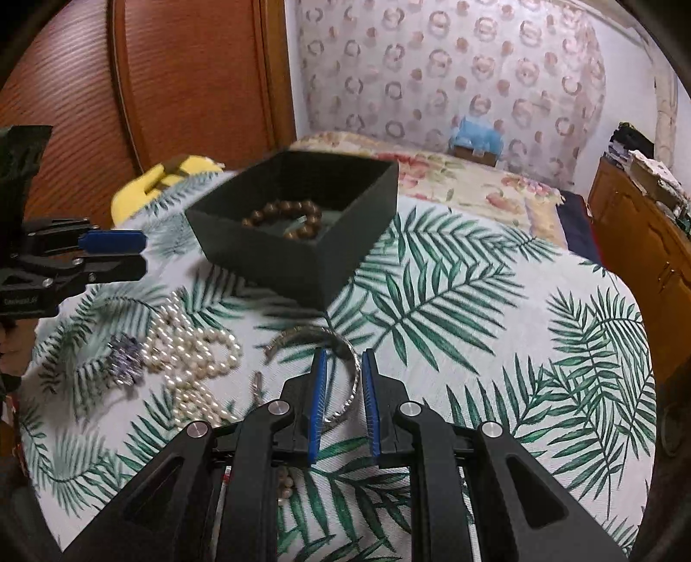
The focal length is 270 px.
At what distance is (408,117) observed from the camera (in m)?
1.615

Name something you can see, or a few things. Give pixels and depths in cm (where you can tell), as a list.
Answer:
- black open box [302,225]: 21.5 cm
- purple beaded comb [125,359]: 13.0 cm
- silver bangle [341,346]

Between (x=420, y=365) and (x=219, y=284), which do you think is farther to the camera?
(x=219, y=284)

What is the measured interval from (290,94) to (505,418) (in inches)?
93.40

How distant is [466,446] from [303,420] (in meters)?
0.051

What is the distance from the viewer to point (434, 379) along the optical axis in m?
0.135

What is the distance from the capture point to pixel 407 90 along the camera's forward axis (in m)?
1.464

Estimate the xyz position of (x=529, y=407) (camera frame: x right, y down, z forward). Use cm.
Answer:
(10.6, 6.6, 11.5)

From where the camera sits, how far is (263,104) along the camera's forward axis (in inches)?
40.16

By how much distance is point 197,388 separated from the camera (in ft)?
0.442

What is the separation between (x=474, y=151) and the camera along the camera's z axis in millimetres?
1412

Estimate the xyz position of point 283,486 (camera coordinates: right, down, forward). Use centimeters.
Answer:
(-2.9, 9.3, 9.9)

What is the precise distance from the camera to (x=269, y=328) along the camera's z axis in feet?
0.542

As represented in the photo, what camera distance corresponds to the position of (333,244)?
0.146 m

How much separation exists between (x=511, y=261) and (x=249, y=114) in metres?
1.256

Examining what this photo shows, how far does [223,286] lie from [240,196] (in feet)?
0.284

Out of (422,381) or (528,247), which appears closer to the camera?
(422,381)
